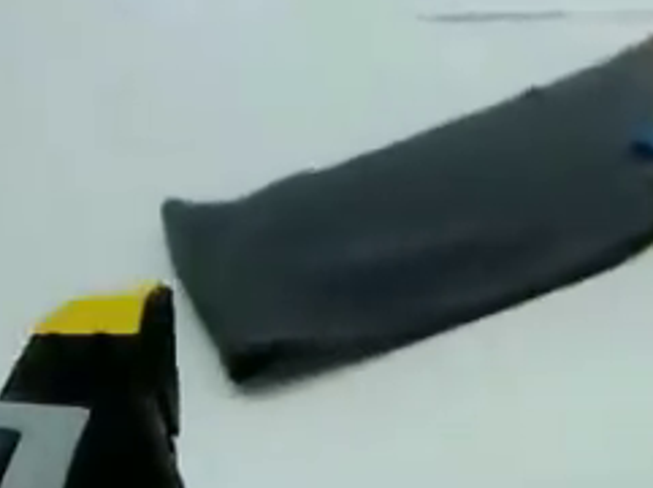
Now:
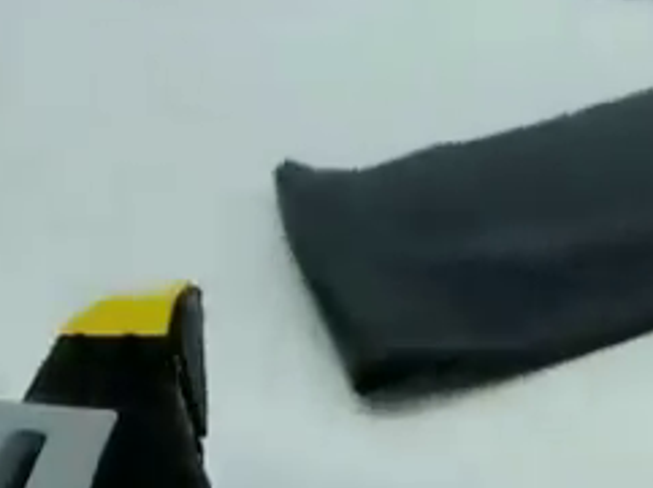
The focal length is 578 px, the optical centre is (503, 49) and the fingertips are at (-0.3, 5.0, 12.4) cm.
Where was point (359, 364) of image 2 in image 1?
[233, 357]
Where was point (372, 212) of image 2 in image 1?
[244, 235]
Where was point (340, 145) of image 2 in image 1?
[212, 176]
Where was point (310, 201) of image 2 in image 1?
[190, 230]
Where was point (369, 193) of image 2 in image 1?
[242, 219]
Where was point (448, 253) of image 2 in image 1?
[311, 264]
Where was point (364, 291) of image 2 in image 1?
[235, 298]
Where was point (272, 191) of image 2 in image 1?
[159, 224]
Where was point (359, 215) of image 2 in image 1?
[233, 238]
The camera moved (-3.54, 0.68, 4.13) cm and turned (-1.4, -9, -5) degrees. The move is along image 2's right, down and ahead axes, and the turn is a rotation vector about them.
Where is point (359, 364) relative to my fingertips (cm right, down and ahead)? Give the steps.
Same point in image 1: (233, 357)
Lens distortion: too large to triangulate
Estimated depth ≈ 14.8 cm
Right of the camera ≈ -4.3 cm
Down from the camera ≈ 9.3 cm
Offset = (right, down, depth) − fingertips = (-4.3, 9.3, 14.8) − (-0.3, 5.0, 12.4) = (-4.0, 4.3, 2.4) cm
Between the fingers? no
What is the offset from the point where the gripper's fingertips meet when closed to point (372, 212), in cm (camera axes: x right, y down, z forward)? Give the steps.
Same point in image 1: (244, 235)
Lens distortion: too large to triangulate
Estimated depth ≈ 20.5 cm
Right of the camera ≈ -4.9 cm
Down from the camera ≈ 6.1 cm
Offset = (right, down, depth) − fingertips = (-4.9, 6.1, 20.5) − (-0.3, 5.0, 12.4) = (-4.6, 1.1, 8.1) cm
Between the fingers? no
